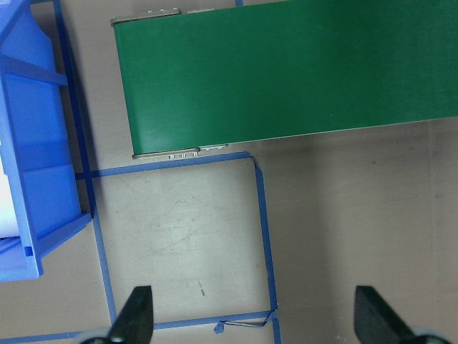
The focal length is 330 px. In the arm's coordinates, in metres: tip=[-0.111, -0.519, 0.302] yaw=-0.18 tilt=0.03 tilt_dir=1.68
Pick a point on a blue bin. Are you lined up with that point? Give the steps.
Blue bin: pixel (40, 211)
Going straight down, the gripper lands at: (243, 194)
Gap right in the image ≈ -0.229 m
Gap up in the image ≈ 0.000 m
Image right, in the arm's axes = (cos(yaw), sin(yaw)) = (cos(-0.18), sin(-0.18)) = (0.984, -0.179)
Image up, in the arm's axes = (-sin(yaw), cos(yaw)) = (0.179, 0.984)
Move = gap right × image right + gap up × image up = -0.229 × (0.984, -0.179) + 0.000 × (0.179, 0.984) = (-0.225, 0.041) m
New position = tip + move = (-0.111, -0.519) + (-0.225, 0.041) = (-0.336, -0.478) m
Length of the move = √((-0.225)² + 0.041²) = 0.229 m
Lined up (within 0.02 m)? 0.229 ≥ 0.02, so no
